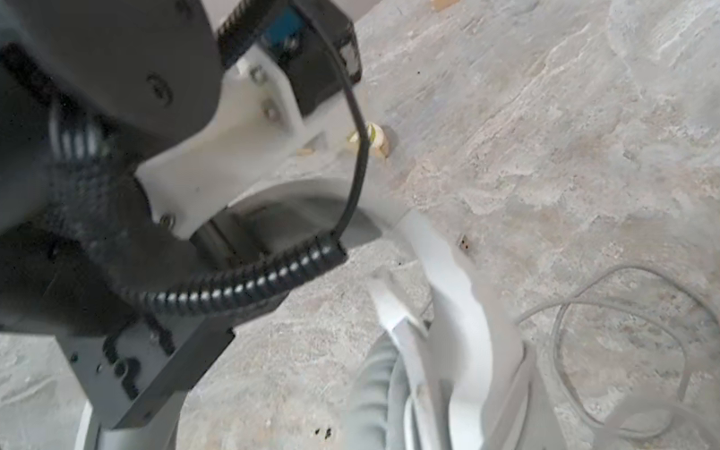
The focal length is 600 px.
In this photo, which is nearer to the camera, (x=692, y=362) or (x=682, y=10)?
(x=692, y=362)

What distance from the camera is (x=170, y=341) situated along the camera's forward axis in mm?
212

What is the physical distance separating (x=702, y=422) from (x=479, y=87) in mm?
340

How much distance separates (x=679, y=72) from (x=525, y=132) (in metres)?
0.138

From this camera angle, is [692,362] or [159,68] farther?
[692,362]

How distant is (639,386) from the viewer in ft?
1.158

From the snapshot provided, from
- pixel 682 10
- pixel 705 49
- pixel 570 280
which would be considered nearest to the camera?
pixel 570 280

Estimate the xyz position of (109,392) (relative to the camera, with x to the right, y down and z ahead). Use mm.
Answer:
(-81, 52, 218)

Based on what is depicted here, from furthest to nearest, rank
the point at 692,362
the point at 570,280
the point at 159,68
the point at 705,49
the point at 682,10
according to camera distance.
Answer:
the point at 682,10 → the point at 705,49 → the point at 570,280 → the point at 692,362 → the point at 159,68

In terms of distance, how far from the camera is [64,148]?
119mm

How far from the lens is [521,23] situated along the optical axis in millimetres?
586

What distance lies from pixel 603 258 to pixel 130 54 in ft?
1.191

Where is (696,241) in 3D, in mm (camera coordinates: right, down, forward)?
(235, 11, 387)

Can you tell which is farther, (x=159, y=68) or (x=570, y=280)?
(x=570, y=280)

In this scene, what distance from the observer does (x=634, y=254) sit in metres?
0.402

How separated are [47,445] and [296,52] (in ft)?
1.475

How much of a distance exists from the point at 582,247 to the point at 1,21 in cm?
38.7

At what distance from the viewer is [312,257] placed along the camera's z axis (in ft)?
0.506

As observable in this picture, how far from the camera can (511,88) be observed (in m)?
0.543

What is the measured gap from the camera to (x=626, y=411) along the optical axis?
1.145ft

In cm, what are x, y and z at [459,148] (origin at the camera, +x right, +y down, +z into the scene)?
(9.1, -6.1, 52.6)

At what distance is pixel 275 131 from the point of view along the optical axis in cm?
21.3

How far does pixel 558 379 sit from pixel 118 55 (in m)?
0.329
